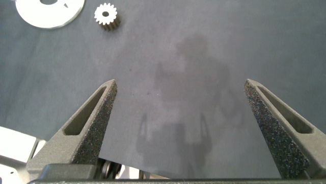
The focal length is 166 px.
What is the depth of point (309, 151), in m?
0.07
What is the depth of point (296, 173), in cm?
7.3
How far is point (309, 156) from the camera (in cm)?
6.7
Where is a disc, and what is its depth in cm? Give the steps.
Location: (51, 18)
Edges: (19, 14), (78, 14)
Apparent span = 78 - 19 = 59 px
Physical span ≈ 11.3 cm
Depth = focal length · physical span / apparent span = 166 · 11.3 / 59 = 31.8 cm
